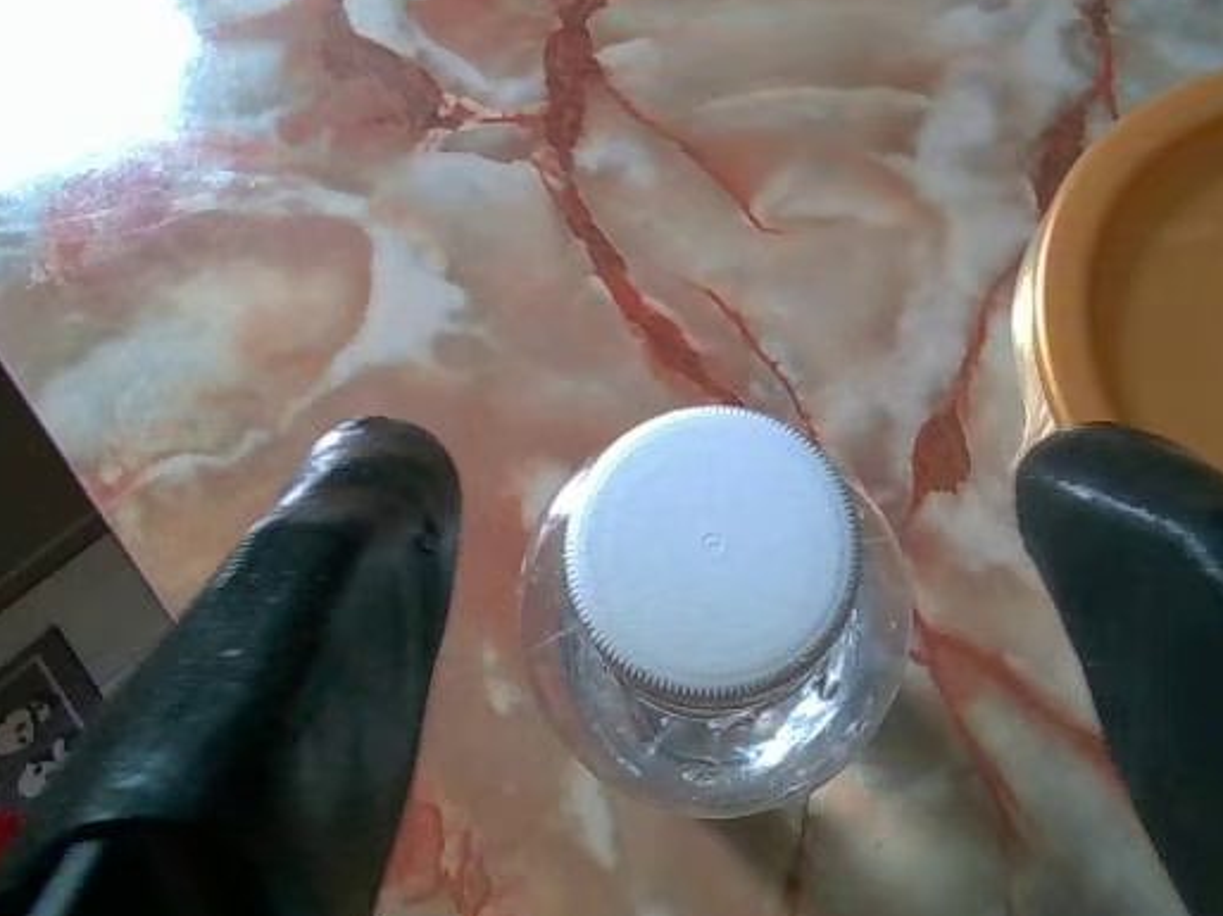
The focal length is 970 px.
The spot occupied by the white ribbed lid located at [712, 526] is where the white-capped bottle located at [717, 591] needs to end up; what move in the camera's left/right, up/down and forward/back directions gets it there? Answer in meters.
Left by 0.000 m, up by 0.005 m and forward by 0.003 m
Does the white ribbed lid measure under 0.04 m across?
Yes
